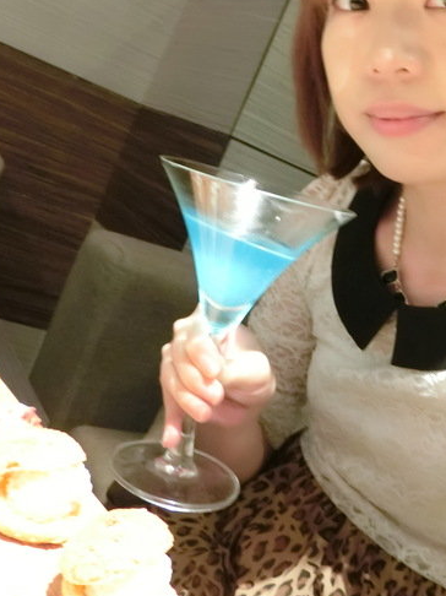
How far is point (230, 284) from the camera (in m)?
0.357
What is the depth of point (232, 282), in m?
0.357
